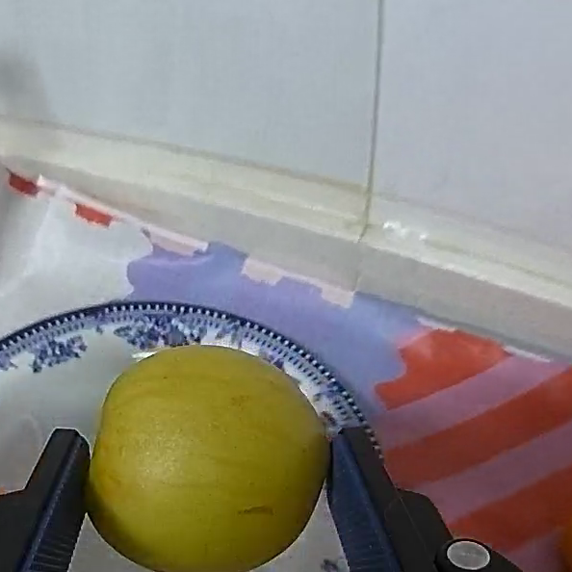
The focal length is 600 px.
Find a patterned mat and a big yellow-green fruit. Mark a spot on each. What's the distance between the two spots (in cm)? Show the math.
Patterned mat: pixel (537, 378), depth ≈ 25.2 cm
Big yellow-green fruit: pixel (208, 469), depth ≈ 10.0 cm
Offset in the image plane ≈ 15.9 cm
Depth offset = 25.2 − 10.0 = 15.2 cm
Straight-line distance = √(offset in the image plane² + depth offset²) = √(15.9² + 15.2²) = 22.0 cm
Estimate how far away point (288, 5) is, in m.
0.24
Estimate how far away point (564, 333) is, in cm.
24.7
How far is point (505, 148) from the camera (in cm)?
22.7
